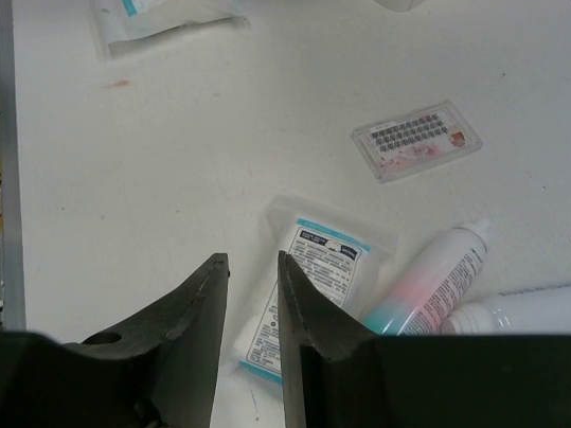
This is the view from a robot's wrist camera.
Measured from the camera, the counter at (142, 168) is 39.1 cm away.
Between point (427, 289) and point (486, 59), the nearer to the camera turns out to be point (427, 289).
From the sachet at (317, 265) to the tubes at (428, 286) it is 8.4 cm.
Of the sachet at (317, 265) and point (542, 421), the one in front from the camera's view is point (542, 421).
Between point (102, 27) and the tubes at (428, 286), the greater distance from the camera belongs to point (102, 27).
